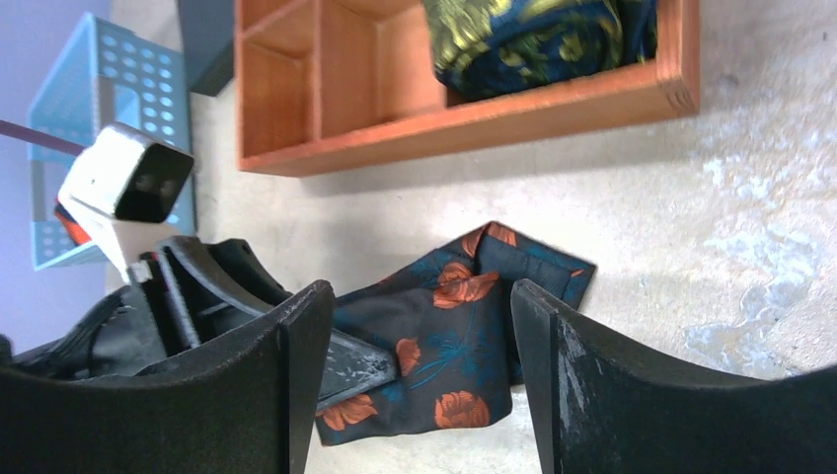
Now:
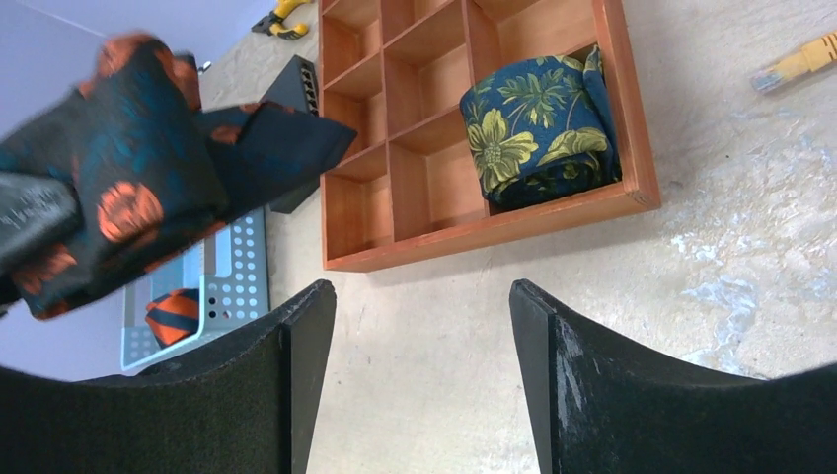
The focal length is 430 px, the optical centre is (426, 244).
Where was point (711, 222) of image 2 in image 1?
[771, 143]
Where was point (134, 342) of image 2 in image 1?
[48, 239]
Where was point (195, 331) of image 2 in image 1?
hidden
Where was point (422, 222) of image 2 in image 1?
[365, 115]
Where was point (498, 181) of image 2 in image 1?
[457, 47]
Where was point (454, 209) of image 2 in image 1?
[408, 100]
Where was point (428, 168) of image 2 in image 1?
[380, 40]
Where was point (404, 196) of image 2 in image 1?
[340, 75]
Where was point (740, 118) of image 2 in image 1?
out of view
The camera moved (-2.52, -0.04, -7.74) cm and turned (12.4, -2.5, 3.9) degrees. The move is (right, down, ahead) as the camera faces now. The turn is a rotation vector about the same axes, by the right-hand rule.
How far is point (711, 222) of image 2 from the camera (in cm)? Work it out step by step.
Same point in image 1: (771, 143)
Lens distortion: small
Without the rotation = (771, 143) rotated by (-12.4, 2.5, -3.9) degrees = (786, 212)
Parallax in x = 786 - 711 = 75 px
Pixels from centre = 786 - 426 = 360 px
Depth = (focal length * move right - pixels from centre * move ahead) / parallax = (430 * (-2.52) - 360 * (-7.74)) / 75 = (-1083.6 - (-2786.4)) / 75 = 1702.8 / 75 = 22.7 cm
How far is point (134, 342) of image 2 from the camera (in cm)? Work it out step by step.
Same point in image 1: (48, 239)
Lens distortion: small
Without the rotation = (48, 239) rotated by (-12.4, 2.5, -3.9) degrees = (74, 357)
Parallax in x = 74 - 134 = -60 px
Pixels from centre = 74 - 426 = -352 px
Depth = (focal length * move right - pixels from centre * move ahead) / parallax = (430 * (-2.52) - (-352) * (-7.74)) / (-60) = (-1083.6 - 2724.48) / (-60) = -3808.08 / (-60) = 63.5 cm
